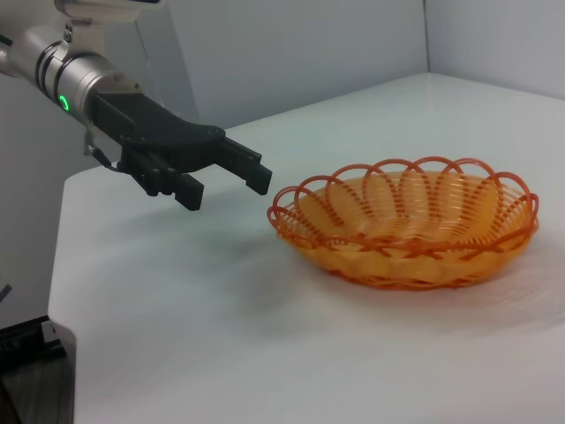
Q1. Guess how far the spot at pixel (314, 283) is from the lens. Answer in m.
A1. 0.304

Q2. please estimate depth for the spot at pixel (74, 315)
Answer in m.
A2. 0.328

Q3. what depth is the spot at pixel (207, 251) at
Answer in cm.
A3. 36.7

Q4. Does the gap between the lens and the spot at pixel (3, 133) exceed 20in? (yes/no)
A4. yes

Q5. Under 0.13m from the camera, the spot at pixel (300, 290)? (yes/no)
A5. no

